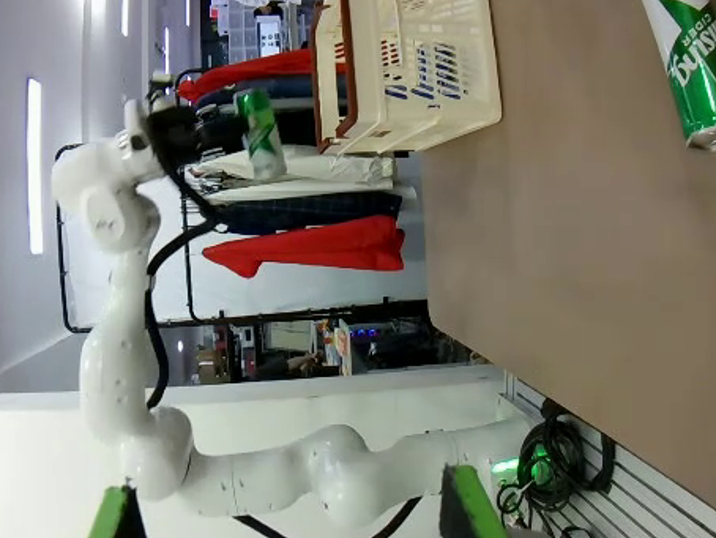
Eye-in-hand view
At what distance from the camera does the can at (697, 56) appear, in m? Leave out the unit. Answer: 0.312
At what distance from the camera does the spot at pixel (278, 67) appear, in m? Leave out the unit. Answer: 2.048
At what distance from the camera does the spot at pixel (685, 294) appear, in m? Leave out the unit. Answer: 0.410
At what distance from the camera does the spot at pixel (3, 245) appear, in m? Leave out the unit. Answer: 2.667
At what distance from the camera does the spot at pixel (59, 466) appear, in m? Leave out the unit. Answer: 1.787
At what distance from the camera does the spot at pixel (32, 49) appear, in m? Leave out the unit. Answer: 3.134
